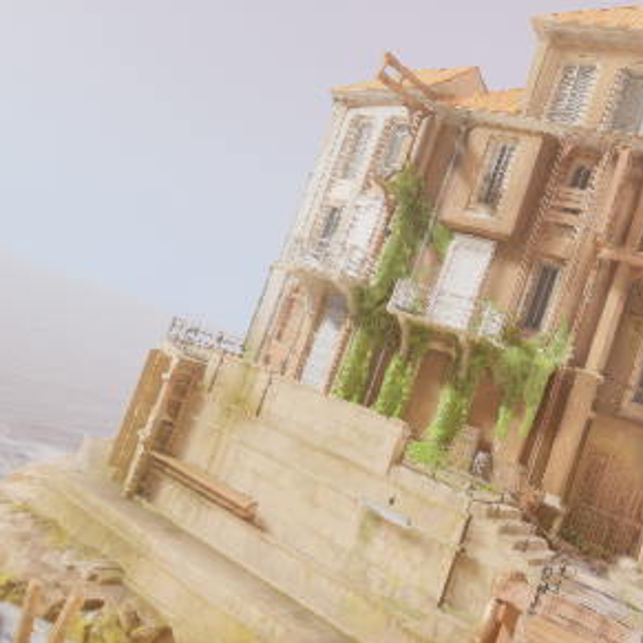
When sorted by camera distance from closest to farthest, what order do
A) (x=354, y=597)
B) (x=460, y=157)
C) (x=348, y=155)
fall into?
(x=354, y=597)
(x=460, y=157)
(x=348, y=155)

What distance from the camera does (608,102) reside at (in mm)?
24671

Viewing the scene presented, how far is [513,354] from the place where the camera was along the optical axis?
23.9 m

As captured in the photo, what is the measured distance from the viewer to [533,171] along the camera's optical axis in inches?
982

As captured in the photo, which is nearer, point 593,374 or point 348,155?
point 593,374

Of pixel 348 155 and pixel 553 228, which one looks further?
pixel 348 155

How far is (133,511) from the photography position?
23.2 metres

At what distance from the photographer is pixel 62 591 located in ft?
66.6

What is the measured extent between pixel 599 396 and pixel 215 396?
13.4 metres

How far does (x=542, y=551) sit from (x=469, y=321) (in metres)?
7.69

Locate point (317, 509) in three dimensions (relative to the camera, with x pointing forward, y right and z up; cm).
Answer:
(2077, -7, -542)

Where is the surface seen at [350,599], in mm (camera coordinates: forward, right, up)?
(19212, 826, -7421)

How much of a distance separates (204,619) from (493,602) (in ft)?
26.7

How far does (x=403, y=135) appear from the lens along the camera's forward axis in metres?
28.9

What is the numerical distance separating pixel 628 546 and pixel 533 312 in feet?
27.2

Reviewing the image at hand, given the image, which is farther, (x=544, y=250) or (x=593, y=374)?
(x=544, y=250)

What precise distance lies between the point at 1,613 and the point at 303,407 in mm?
10141

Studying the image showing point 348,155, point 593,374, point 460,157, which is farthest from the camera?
point 348,155

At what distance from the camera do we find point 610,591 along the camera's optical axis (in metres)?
19.2

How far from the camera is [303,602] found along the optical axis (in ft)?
65.1

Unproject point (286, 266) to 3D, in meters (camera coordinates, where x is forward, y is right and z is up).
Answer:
(30.53, -1.44, 2.43)

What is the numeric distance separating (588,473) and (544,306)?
594 cm

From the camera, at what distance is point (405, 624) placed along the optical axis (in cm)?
1762
